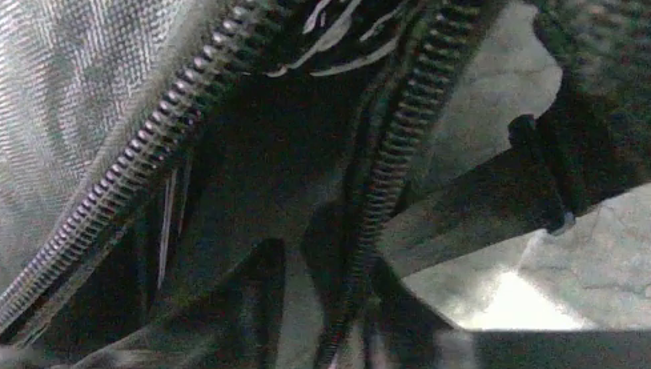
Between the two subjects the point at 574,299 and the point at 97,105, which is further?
the point at 574,299

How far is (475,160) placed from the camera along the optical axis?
6.00 inches

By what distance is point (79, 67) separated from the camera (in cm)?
10.7

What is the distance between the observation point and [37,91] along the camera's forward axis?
0.113 m

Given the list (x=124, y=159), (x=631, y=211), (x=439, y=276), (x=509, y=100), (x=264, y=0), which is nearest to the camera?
(x=264, y=0)

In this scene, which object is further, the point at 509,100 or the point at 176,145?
the point at 509,100

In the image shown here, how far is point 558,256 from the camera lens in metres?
0.136

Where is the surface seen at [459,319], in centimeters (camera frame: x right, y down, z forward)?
(3.9, 3.9, 16.8)

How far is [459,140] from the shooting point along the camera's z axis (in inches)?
6.18

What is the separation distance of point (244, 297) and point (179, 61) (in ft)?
0.144

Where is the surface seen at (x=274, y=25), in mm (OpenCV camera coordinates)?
(-7, -21, 77)

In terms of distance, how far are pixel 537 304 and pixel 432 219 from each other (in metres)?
0.034

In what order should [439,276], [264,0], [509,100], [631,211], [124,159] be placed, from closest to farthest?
[264,0], [124,159], [631,211], [509,100], [439,276]

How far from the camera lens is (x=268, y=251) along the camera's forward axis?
5.17 inches

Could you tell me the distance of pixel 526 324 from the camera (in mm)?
147

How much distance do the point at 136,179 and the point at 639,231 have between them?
100 millimetres

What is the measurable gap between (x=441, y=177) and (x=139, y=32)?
96 mm

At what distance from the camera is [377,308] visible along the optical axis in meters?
0.098

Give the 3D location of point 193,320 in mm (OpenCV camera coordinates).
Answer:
(-21, 22, 93)

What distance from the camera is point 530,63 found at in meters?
0.134

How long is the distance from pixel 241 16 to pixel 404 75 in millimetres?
29

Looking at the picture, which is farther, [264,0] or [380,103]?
[380,103]
